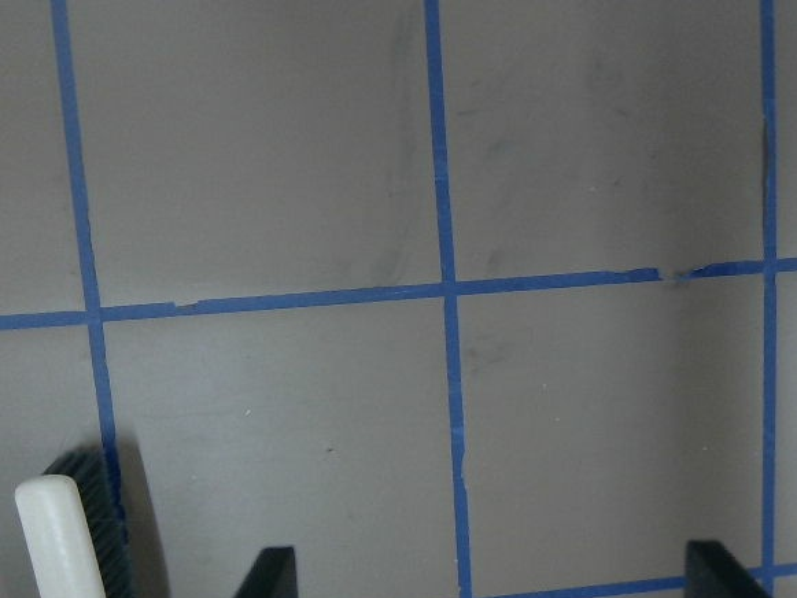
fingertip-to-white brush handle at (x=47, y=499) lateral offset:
Left: 256 millimetres.
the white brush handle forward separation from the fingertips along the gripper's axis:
226 millimetres.
